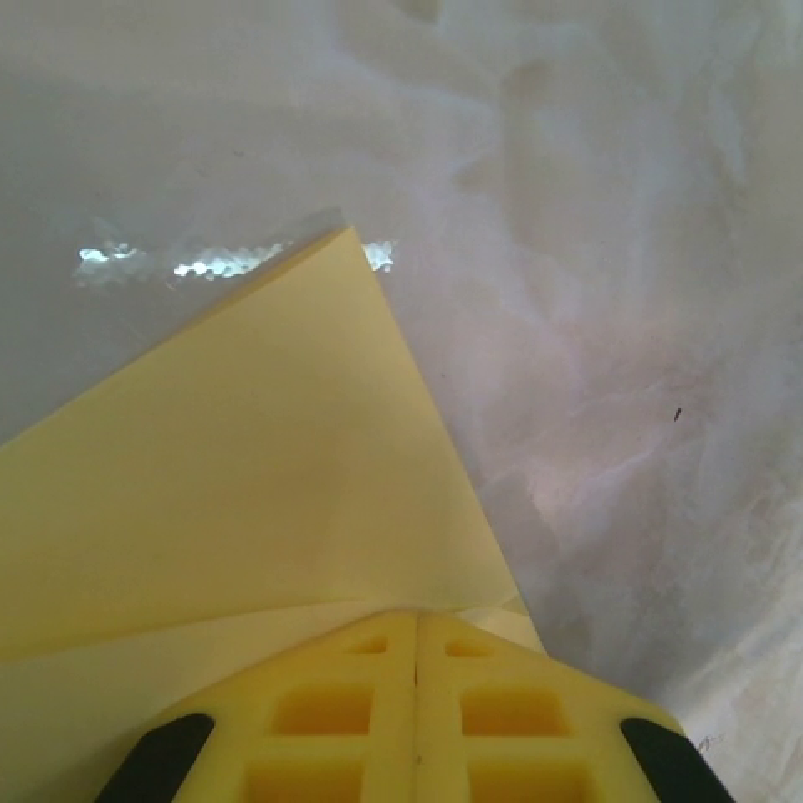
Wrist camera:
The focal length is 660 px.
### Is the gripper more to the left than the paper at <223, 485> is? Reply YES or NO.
NO

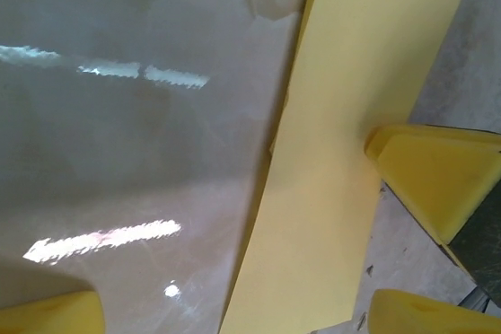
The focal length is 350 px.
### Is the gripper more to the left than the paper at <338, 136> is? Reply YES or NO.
YES

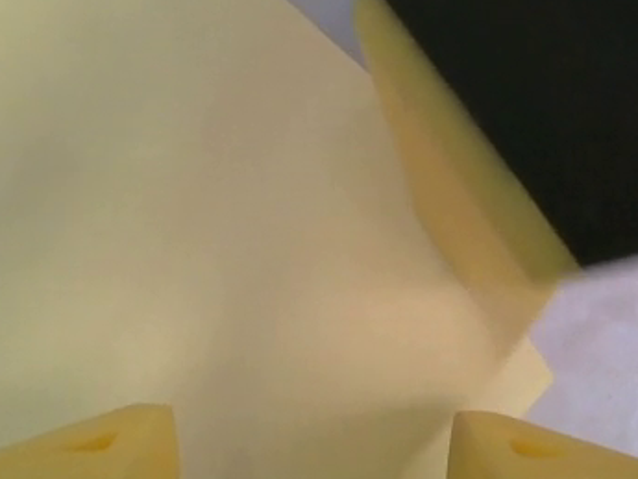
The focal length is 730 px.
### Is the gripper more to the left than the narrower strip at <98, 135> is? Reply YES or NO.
NO

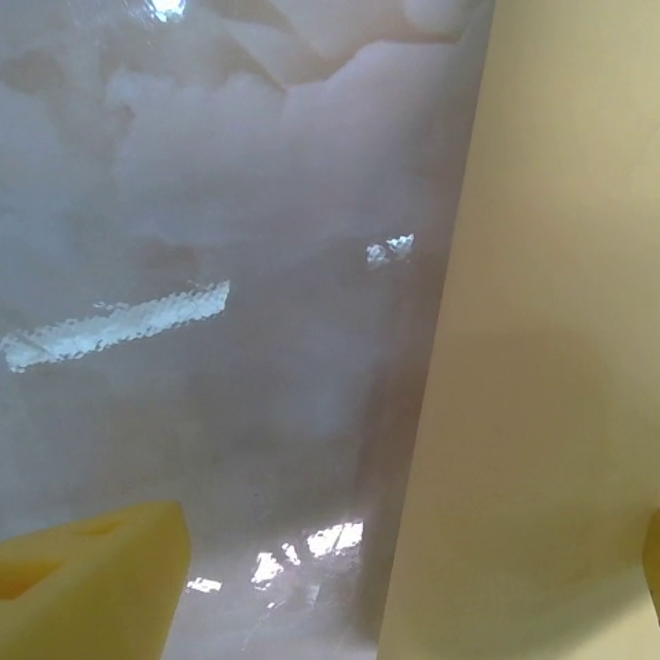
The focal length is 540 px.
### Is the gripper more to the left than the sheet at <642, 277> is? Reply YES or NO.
YES

